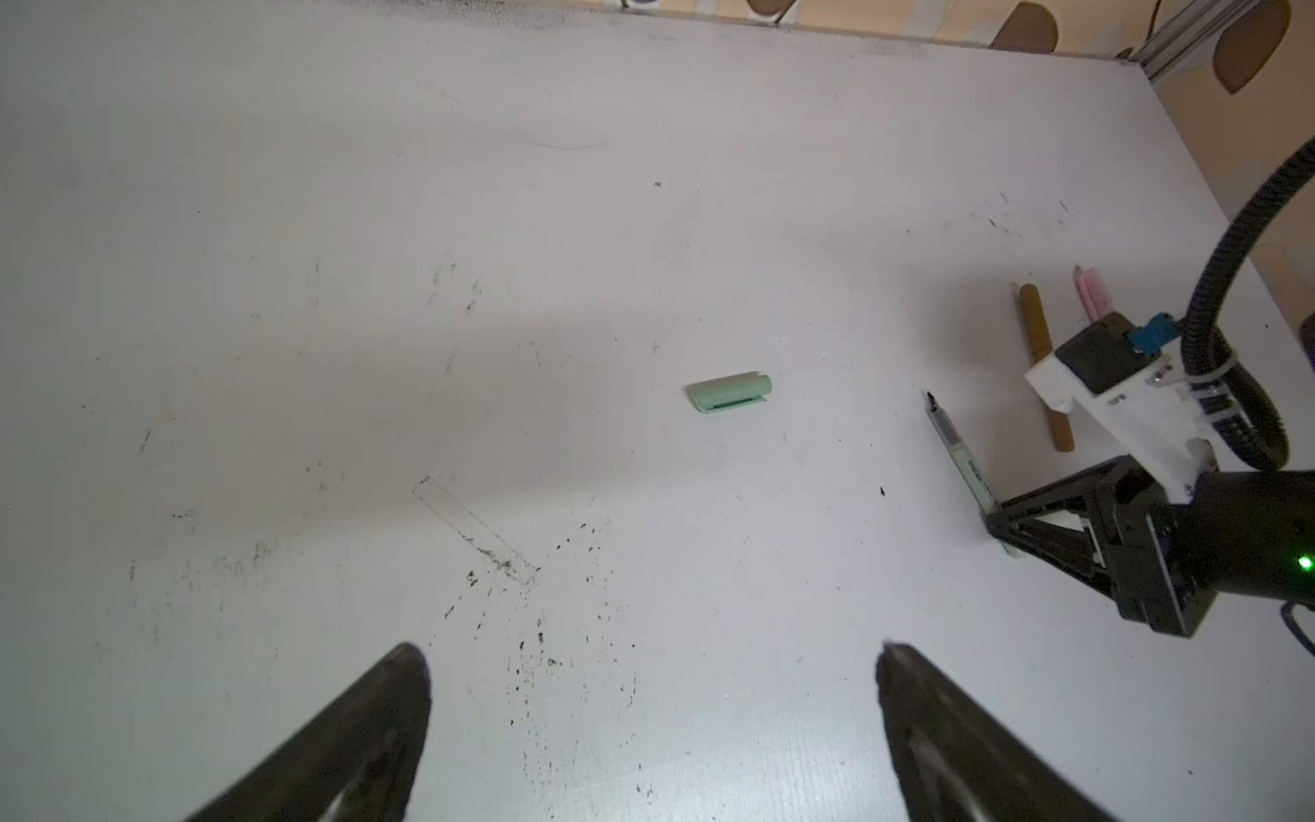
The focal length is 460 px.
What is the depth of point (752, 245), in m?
0.37
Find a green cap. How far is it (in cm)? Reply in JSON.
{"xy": [729, 393], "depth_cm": 31.6}
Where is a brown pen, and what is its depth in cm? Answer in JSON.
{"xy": [1037, 324], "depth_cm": 38.9}
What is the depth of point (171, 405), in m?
0.26
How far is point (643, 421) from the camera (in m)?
0.31
